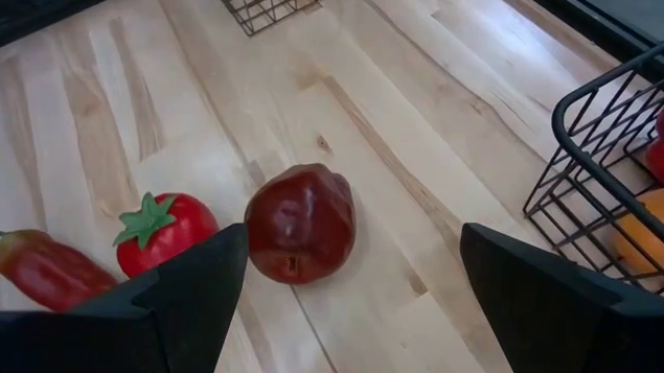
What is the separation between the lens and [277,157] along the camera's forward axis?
1.032 ft

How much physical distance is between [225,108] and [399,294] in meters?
0.244

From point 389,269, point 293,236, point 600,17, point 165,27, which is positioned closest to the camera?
point 293,236

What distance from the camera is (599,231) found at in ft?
0.823

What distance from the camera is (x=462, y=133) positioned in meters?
0.301

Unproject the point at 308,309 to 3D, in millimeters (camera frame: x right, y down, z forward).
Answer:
(-17, 92, 254)

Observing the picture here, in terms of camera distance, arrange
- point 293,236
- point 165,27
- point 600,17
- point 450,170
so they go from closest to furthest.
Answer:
point 293,236 < point 450,170 < point 600,17 < point 165,27

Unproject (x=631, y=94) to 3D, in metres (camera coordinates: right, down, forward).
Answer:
(0.263, -0.081, 0.297)

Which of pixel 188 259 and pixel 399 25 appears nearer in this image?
pixel 188 259

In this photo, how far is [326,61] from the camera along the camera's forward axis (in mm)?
358

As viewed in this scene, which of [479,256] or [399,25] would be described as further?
[399,25]

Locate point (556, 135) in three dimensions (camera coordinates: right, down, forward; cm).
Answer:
(10.3, -2.4, 15.5)

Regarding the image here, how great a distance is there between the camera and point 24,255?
26.2cm

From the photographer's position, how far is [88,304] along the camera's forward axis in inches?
2.40

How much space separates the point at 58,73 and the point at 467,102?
46.4cm

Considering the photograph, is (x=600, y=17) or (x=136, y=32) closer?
(x=600, y=17)

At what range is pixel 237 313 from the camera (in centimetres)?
25.8

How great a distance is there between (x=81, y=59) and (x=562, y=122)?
0.498 meters

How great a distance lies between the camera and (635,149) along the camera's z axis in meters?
0.273

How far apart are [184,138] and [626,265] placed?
381 mm

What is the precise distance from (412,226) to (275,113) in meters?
0.171

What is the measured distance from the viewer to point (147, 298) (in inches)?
2.44

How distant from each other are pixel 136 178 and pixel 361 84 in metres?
0.236
